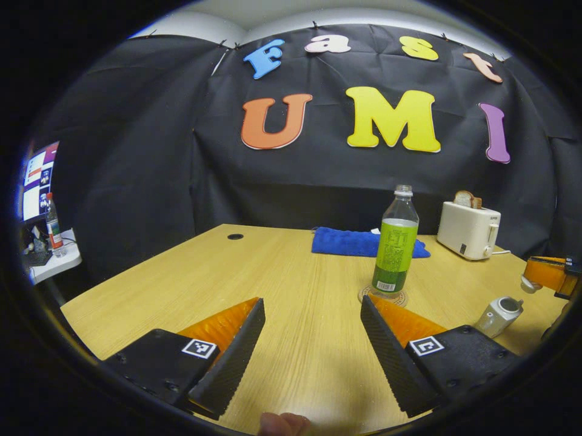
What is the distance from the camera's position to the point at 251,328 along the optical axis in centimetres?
10.2

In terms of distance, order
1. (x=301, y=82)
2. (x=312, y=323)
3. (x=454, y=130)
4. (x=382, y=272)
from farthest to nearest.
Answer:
(x=301, y=82) > (x=454, y=130) > (x=382, y=272) > (x=312, y=323)

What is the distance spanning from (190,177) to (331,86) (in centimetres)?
74.2

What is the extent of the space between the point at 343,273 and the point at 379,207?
1.192 ft

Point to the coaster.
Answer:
(382, 296)

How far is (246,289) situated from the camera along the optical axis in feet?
1.02

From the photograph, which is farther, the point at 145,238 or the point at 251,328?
the point at 145,238

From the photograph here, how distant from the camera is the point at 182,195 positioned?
2.479ft

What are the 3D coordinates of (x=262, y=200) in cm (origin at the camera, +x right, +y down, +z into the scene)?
(-11.1, -7.7, 73.1)

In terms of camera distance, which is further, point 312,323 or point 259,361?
point 312,323

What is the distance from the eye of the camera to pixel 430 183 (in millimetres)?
546

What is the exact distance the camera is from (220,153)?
2.437 ft

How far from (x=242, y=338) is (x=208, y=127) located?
92.1 centimetres

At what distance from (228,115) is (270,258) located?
0.71 m

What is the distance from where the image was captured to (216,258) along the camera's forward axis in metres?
0.44

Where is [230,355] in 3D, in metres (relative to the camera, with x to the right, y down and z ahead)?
(-0.031, 0.073, 0.066)

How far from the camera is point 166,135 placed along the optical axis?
2.036 ft

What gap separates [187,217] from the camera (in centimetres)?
79.2
